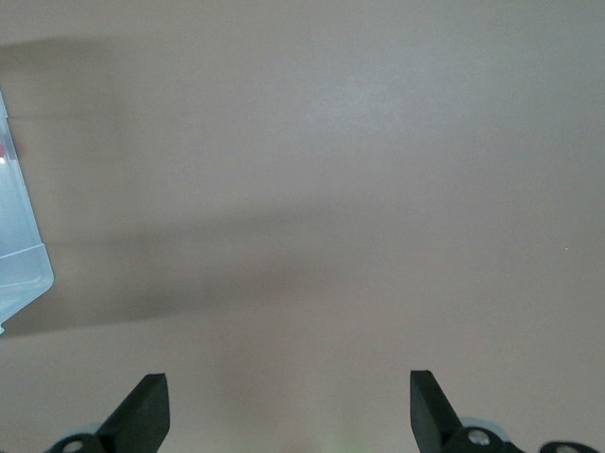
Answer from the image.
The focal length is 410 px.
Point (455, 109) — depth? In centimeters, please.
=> That's 58.5 centimeters.
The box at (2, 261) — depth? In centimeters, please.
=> That's 63.5 centimeters.
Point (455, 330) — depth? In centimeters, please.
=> That's 64.6 centimeters.
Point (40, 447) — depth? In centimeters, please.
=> That's 71.5 centimeters.
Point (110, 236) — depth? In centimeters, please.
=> That's 64.2 centimeters.
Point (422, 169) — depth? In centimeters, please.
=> That's 60.3 centimeters.
